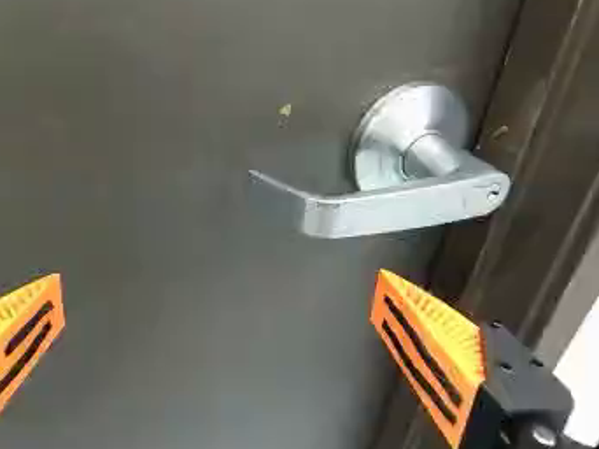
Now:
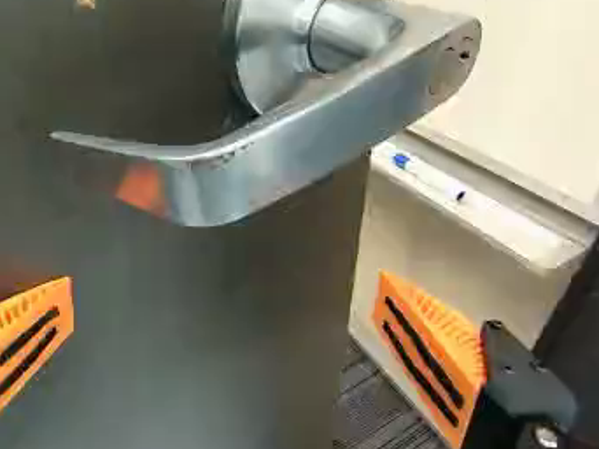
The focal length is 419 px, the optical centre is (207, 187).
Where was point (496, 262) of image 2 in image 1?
hidden
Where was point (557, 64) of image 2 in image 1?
hidden
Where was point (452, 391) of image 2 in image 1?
on the gripper
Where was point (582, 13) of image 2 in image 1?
hidden
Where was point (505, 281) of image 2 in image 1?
hidden
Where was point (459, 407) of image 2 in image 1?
on the gripper
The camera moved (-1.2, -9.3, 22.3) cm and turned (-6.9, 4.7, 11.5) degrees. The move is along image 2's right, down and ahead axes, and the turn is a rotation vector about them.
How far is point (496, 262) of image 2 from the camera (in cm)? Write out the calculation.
Match in image 1: hidden, so can't triangulate
Depth: about 70.8 cm
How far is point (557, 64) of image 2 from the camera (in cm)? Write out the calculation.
Match in image 1: hidden, so can't triangulate
Depth: about 45.8 cm
